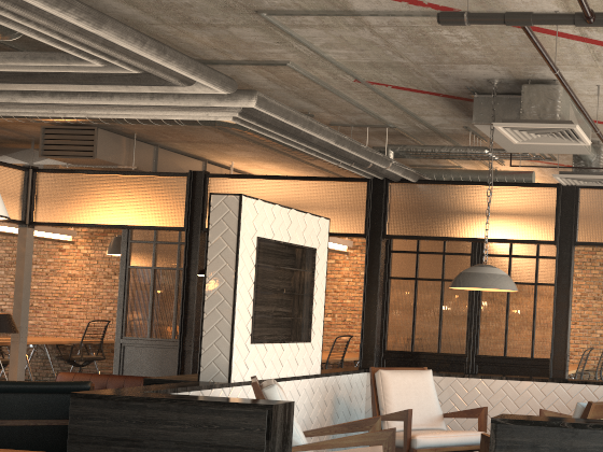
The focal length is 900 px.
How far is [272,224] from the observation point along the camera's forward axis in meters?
7.05

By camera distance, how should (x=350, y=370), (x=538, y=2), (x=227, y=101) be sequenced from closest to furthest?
(x=538, y=2), (x=227, y=101), (x=350, y=370)

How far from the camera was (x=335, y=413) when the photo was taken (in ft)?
26.3

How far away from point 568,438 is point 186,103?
3.71 meters

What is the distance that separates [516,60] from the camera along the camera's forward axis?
6.09 m

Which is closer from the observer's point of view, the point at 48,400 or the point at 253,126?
the point at 48,400

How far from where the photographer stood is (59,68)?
20.9ft

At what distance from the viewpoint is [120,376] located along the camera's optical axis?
9.79 meters

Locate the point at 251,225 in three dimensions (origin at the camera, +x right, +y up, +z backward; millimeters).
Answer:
(-316, -3, -6798)

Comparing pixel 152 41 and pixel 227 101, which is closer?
pixel 152 41

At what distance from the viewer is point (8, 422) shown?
692 cm

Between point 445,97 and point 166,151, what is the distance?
4583 mm

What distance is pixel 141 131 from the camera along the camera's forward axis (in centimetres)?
1050

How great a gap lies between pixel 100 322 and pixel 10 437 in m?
9.78

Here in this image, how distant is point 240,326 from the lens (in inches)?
263

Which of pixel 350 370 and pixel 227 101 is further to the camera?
pixel 350 370

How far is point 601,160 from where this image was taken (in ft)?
26.9

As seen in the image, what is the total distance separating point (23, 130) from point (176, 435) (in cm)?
659

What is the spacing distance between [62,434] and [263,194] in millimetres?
3778

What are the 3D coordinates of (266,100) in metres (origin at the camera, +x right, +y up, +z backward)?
(-0.20, 0.85, -6.70)

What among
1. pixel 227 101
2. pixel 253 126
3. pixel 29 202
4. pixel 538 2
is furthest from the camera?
pixel 29 202

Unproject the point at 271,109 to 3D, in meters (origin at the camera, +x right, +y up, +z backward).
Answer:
(-0.17, 0.80, -6.79)

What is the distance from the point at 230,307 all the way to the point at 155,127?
394 centimetres
